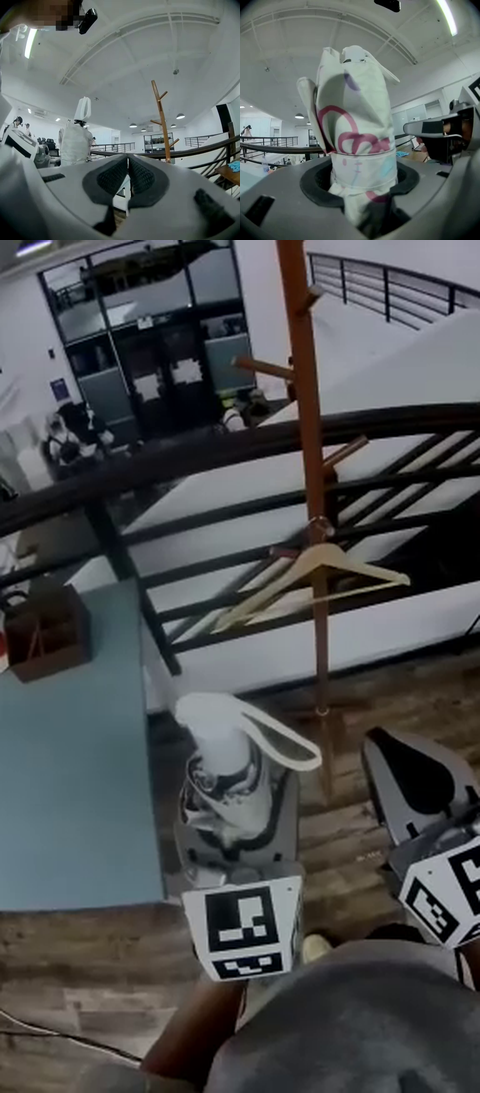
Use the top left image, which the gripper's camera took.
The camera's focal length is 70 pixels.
[request] Which is at less depth: point (161, 59) or point (148, 149)? Reply in plain English.
[reply] Point (161, 59) is nearer the lens.
[request] How do point (143, 143) and point (66, 92) compare, which is closer to the camera? Reply in plain English.
[reply] The nearer one is point (66, 92).
[request] In this picture, how far from the camera is point (141, 146) (feet)? Reply in plain English.
[reply] Maybe 24 feet.
[request] Say which is more distant from the camera: point (173, 132) or point (104, 162). Reply in plain English.
[reply] I think point (173, 132).
[request] If you measured straight from point (148, 149) to point (143, 143) with a ruler, what would you get (feet)? Reply in plain English.
[reply] About 3 feet.
[request] Measure how far point (141, 146) and point (173, 132) are from each other. Answer in feet. Reply in plain English.
[reply] My estimate is 13 feet.
[request] Please give distance of point (66, 92) from point (161, 59). Answer in feet. Reply in plain English.
[reply] I'd say 14 feet.
